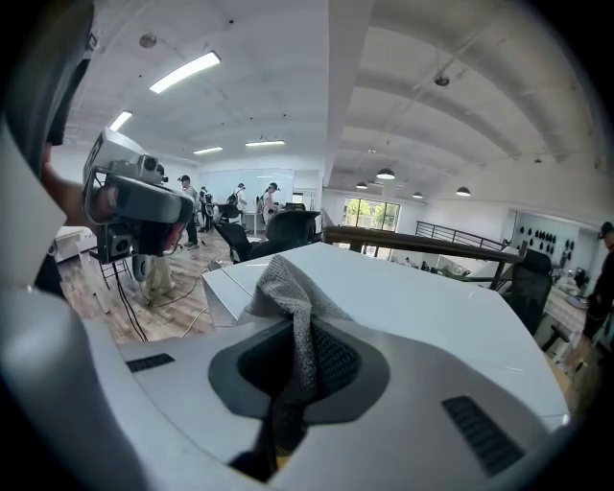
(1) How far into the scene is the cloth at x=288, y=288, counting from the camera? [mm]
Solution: ~108mm.
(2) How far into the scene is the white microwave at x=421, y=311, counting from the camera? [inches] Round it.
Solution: ~6in.
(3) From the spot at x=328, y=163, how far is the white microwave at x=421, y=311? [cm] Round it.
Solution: ~383cm.
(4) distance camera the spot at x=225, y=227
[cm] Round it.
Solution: ~145cm.
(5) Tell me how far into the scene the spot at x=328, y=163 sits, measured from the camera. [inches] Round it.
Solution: ~131in.
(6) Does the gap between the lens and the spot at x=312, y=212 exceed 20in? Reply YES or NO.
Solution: YES.
